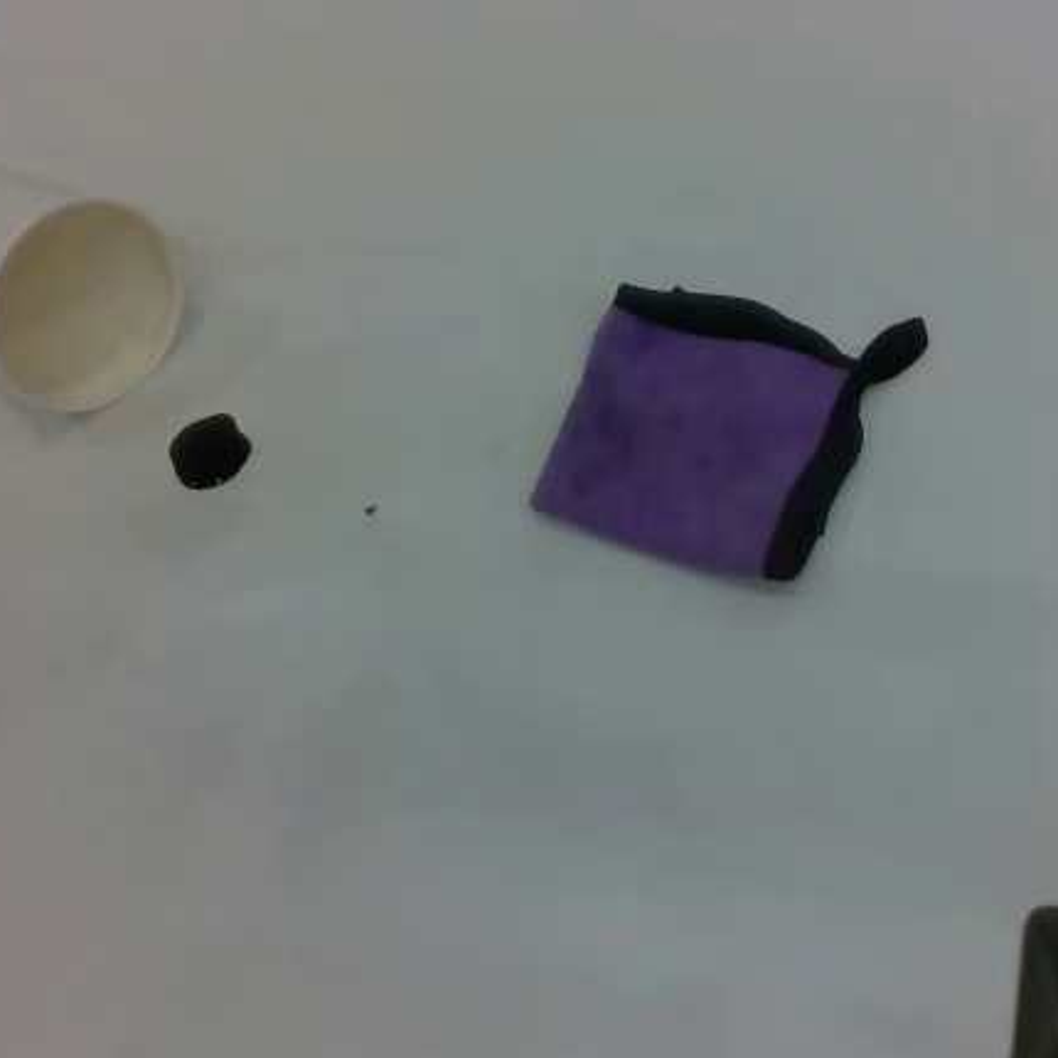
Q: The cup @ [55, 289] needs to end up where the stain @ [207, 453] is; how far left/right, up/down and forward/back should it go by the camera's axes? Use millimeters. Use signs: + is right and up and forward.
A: 62, -67, -4
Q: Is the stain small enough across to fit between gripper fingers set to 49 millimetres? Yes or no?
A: yes
